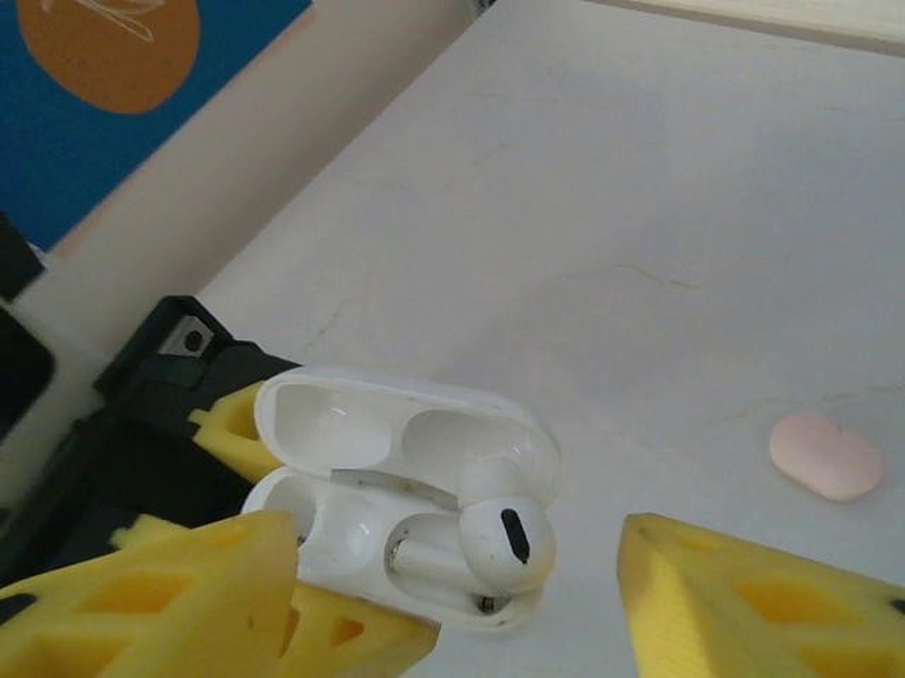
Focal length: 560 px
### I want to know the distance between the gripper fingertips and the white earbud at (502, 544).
8 millimetres

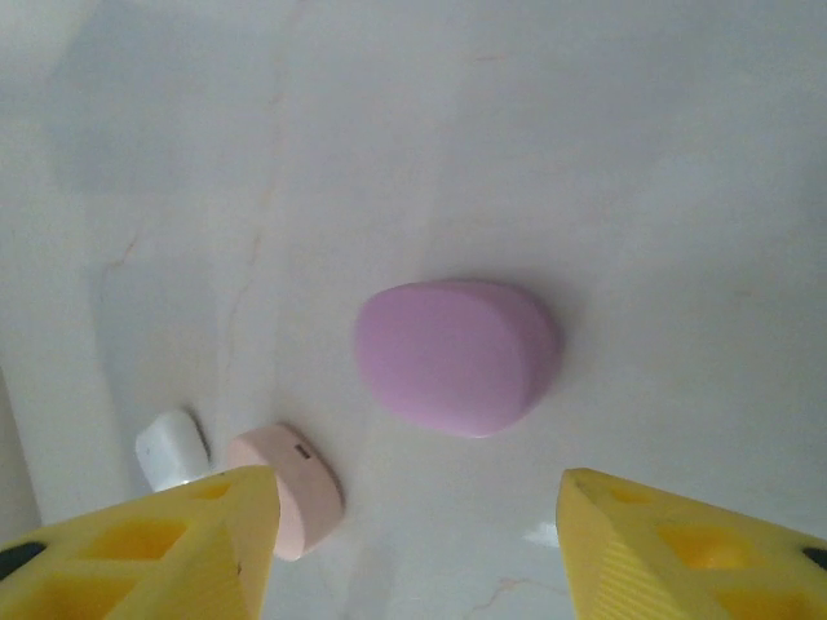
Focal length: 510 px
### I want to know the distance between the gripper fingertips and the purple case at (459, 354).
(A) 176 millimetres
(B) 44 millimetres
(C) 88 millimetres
B

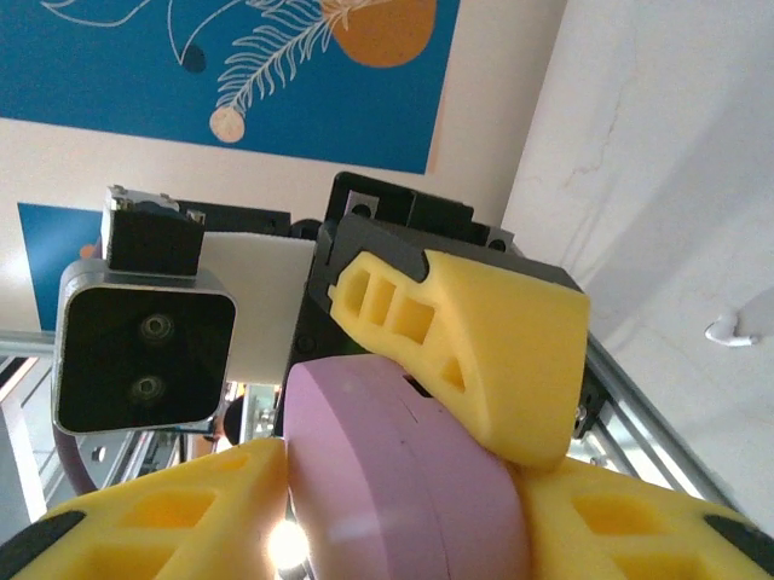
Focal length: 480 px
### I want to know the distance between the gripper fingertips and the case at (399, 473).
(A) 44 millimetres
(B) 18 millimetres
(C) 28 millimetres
C

